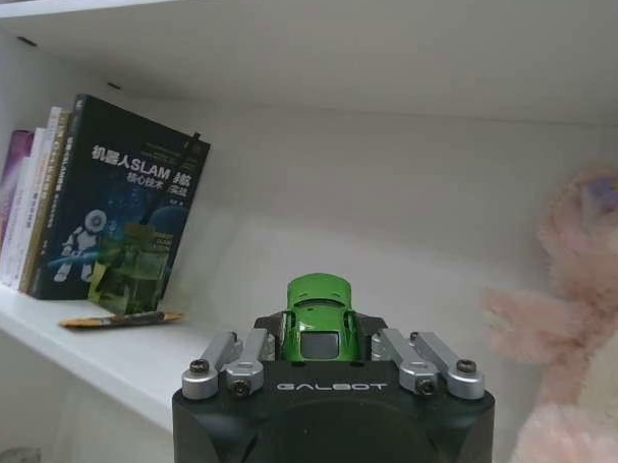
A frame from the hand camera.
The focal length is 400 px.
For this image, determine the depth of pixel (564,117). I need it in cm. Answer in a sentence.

In this image, the depth of pixel (564,117) is roughly 39.8 centimeters.

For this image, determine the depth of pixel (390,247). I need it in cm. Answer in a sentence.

In this image, the depth of pixel (390,247) is roughly 48.0 centimeters.

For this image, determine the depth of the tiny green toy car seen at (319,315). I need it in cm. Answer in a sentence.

In this image, the depth of the tiny green toy car seen at (319,315) is roughly 20.4 centimeters.

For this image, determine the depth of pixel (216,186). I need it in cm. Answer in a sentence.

In this image, the depth of pixel (216,186) is roughly 60.9 centimeters.

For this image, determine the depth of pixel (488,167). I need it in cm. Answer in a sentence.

In this image, the depth of pixel (488,167) is roughly 44.2 centimeters.

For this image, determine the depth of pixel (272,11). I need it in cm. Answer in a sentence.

In this image, the depth of pixel (272,11) is roughly 32.8 centimeters.

